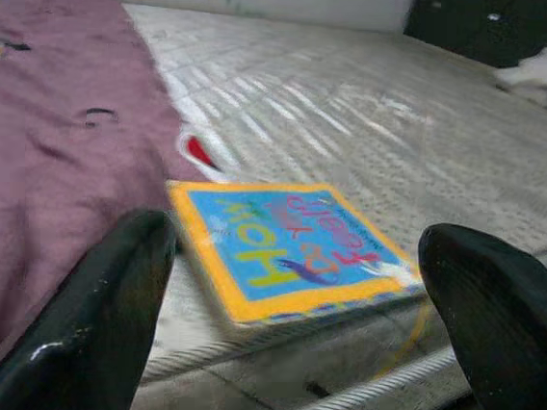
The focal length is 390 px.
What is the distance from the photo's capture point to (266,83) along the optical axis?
0.766 m

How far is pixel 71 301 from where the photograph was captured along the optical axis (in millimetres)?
62

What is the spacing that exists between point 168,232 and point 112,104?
425 mm

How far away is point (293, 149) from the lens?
1.728 ft

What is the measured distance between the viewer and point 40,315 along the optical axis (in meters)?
0.060

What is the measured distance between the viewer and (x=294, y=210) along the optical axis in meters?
0.371

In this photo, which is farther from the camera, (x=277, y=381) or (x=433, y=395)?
(x=433, y=395)

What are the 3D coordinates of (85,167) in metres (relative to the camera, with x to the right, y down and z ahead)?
(-0.132, -0.026, 0.275)

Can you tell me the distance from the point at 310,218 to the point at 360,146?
9.85 inches

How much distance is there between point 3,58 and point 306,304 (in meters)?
0.600

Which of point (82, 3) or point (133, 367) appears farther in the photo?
point (82, 3)

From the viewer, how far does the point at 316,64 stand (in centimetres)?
98.2

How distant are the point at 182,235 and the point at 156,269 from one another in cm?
21.5

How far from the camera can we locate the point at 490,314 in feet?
0.232

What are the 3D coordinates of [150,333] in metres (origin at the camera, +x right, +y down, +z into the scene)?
(-0.028, 0.029, 0.087)

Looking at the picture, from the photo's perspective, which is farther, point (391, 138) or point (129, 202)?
point (391, 138)

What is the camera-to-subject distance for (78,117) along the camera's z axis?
0.427 m
